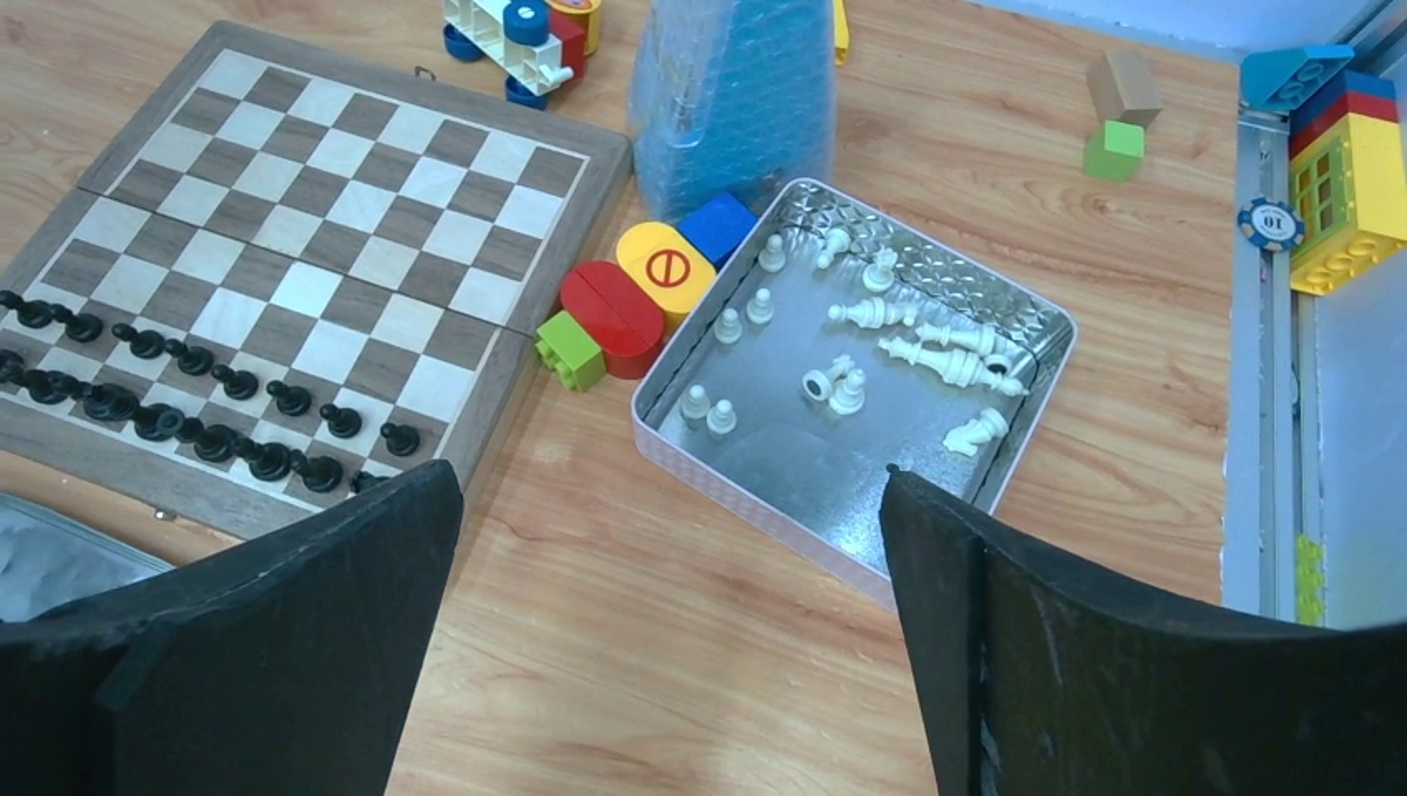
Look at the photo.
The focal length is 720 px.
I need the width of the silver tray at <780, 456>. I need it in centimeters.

17.7 centimeters

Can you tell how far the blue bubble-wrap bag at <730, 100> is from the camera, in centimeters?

35.2 centimeters

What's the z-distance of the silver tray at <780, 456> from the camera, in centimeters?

37.6 centimeters

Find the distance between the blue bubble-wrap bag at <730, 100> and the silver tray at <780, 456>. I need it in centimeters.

18.2 centimeters

